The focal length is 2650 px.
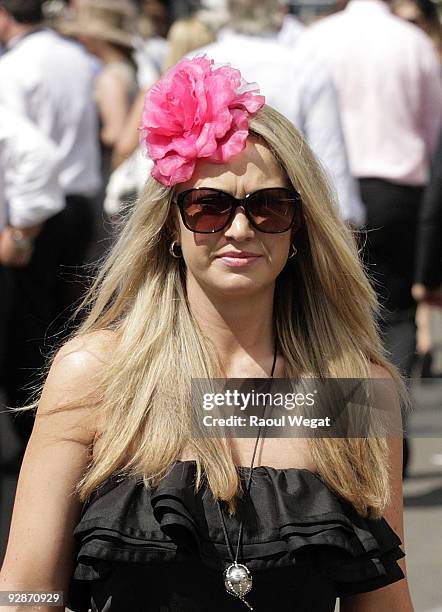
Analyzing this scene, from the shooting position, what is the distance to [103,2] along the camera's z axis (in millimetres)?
13727

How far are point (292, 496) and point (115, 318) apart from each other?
1.86 feet

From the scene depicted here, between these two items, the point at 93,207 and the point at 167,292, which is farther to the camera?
the point at 93,207

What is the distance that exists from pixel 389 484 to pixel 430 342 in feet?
33.4

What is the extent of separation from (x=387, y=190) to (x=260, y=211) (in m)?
6.15

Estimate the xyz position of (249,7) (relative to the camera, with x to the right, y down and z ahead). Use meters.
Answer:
(0.11, -1.13, 9.98)

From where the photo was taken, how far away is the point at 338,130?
9.20 m

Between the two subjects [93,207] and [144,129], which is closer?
[144,129]

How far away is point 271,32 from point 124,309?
5.51m

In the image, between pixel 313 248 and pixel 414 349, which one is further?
pixel 414 349

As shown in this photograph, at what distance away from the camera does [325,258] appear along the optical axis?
4.45 m

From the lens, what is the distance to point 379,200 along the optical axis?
1034 cm

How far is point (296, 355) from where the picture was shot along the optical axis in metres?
4.46

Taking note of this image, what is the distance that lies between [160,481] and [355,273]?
593mm

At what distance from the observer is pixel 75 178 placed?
11.0 meters

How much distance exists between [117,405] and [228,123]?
48cm

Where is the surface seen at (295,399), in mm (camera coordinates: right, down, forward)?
(122, 154, 4352)

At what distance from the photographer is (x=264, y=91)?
8.98 metres

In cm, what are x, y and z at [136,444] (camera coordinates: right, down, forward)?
(-13, 22, 414)

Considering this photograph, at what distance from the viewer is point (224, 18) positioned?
1077cm

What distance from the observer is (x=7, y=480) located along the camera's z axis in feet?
33.7
